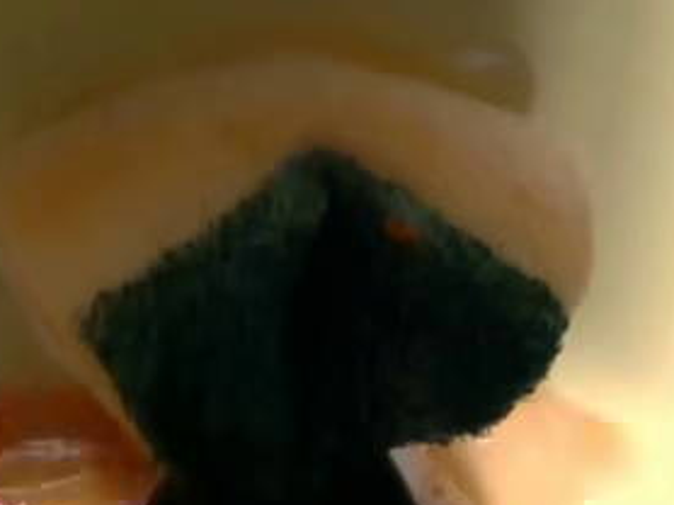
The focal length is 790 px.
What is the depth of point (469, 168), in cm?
8.9
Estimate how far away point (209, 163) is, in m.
0.082
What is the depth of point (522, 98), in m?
0.095
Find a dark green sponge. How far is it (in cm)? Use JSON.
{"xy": [330, 333], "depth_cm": 8.0}
